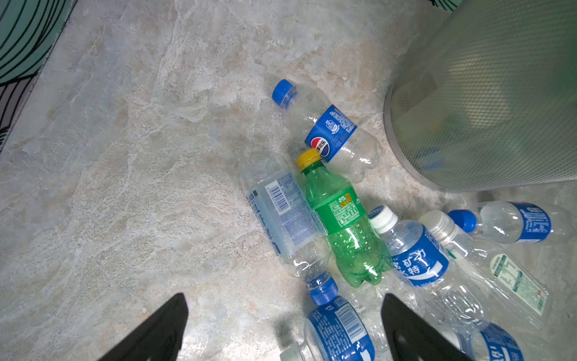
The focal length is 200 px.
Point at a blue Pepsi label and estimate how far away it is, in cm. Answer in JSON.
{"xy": [333, 128], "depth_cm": 24.2}
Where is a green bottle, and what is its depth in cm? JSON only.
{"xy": [361, 252], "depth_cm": 22.0}
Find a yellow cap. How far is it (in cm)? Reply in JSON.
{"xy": [309, 157], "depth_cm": 24.4}
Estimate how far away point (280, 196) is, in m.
0.21
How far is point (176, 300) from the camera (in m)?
0.09
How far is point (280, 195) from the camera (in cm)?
21.5
